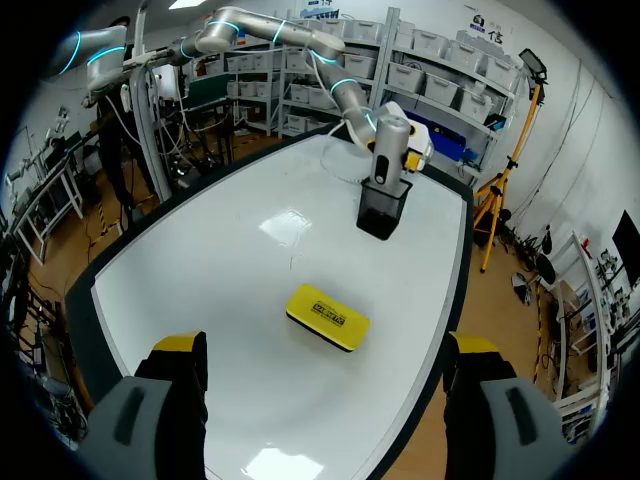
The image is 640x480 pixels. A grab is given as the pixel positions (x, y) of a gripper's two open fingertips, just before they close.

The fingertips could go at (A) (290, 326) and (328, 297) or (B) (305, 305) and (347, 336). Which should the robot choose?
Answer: A

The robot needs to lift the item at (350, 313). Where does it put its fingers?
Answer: [[316, 348], [355, 307]]

